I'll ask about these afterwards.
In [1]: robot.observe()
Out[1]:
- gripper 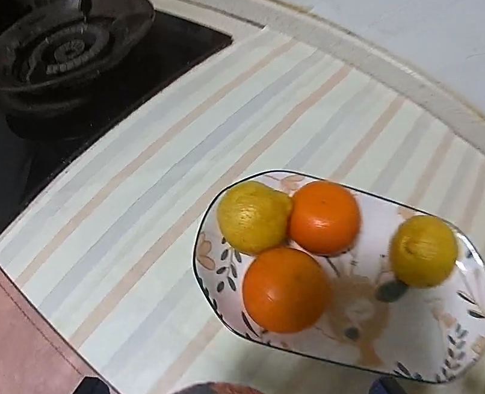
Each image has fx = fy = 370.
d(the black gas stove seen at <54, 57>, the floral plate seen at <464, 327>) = 0.59 metres.
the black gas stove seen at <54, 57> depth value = 0.45 metres.
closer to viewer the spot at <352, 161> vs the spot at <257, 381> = The spot at <257, 381>.
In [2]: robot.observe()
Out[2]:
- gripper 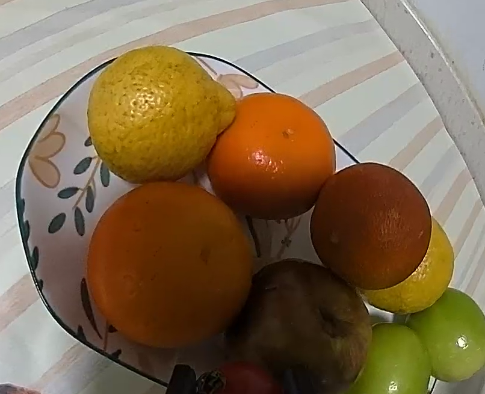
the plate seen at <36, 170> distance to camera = 0.13 metres.
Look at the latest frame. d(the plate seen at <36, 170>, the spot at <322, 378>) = 0.14 metres.
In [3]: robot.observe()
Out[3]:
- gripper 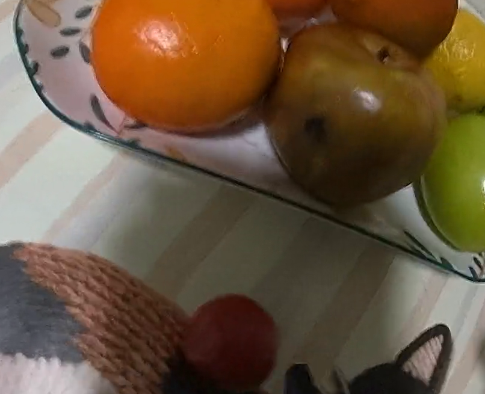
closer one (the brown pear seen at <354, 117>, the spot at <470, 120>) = The brown pear seen at <354, 117>.
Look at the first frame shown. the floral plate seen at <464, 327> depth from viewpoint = 0.28 metres.
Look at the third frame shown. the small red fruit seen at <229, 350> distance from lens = 0.10 metres.
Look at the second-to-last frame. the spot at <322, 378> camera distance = 0.12 metres.
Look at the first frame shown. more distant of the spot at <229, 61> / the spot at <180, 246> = The spot at <229, 61>.
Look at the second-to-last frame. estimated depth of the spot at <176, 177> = 0.15 metres.
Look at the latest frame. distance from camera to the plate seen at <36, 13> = 0.12 metres.
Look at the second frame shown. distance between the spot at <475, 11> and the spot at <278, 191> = 0.30 metres.
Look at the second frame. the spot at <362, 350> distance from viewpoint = 0.14 metres.
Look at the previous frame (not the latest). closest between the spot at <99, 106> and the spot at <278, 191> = The spot at <99, 106>.
